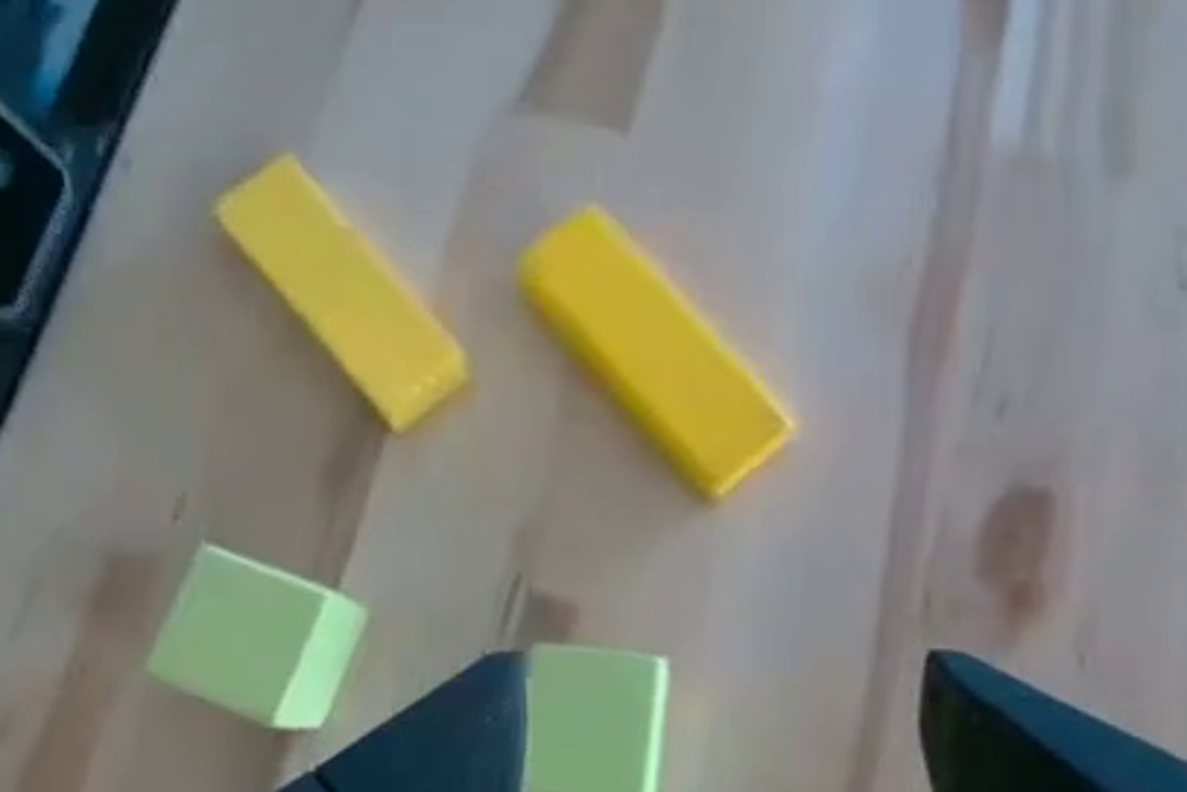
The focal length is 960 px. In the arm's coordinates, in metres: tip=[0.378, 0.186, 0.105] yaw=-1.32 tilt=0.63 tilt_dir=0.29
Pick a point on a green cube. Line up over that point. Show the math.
Green cube: at (597, 729)
Spot straight below the gripper: (704, 744)
Offset right in the image ≈ -0.021 m
Offset up in the image ≈ 0.001 m
Image right, in the arm's axes = (cos(yaw), sin(yaw)) = (cos(-1.32), sin(-1.32)) = (0.248, -0.969)
Image up, in the arm's axes = (-sin(yaw), cos(yaw)) = (0.969, 0.248)
Move = offset right · image right + offset up · image up = -0.021 · (0.248, -0.969) + 0.001 · (0.969, 0.248) = (-0.004, 0.021) m
Goal = tip + move = (0.378, 0.186) + (-0.004, 0.021) = (0.374, 0.207) m
Length of the move = √((-0.004)² + 0.021²) = 0.021 m
Lined up to begin with (within 0.02 m)? 0.021 ≥ 0.02, so no
